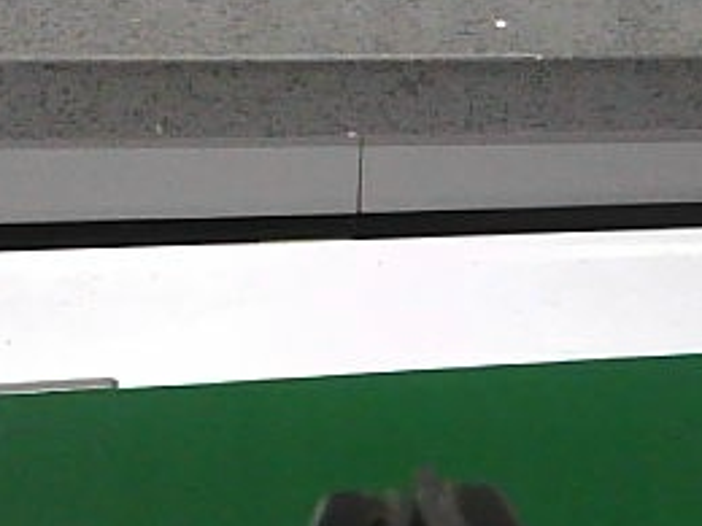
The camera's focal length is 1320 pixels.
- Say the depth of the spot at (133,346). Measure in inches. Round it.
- 22 in
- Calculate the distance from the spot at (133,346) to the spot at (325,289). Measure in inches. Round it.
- 4 in
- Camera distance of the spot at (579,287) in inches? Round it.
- 23 in
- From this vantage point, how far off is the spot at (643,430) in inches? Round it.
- 16 in
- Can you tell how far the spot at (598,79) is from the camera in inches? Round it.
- 23 in
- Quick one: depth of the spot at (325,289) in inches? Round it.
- 23 in
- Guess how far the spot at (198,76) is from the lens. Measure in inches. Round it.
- 22 in
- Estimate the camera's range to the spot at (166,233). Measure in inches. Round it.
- 24 in
